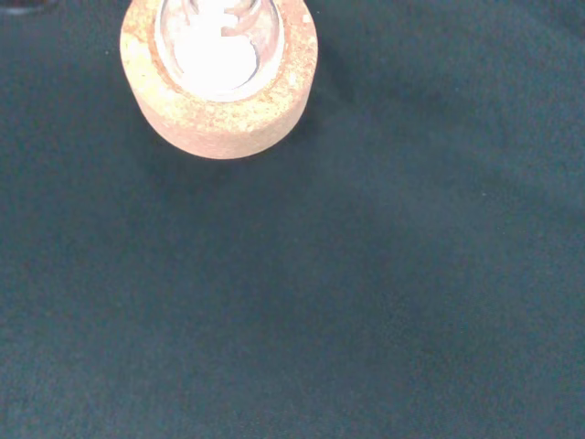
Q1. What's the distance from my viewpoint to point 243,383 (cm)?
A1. I'd say 22.2 centimetres.

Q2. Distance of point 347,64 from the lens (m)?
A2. Around 0.258 metres.

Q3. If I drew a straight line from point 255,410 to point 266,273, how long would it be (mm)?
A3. Best guess: 54 millimetres.

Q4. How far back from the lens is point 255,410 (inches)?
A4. It's about 8.7 inches away.

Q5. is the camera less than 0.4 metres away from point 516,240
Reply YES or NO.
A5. YES

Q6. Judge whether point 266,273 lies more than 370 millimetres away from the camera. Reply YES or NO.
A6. NO

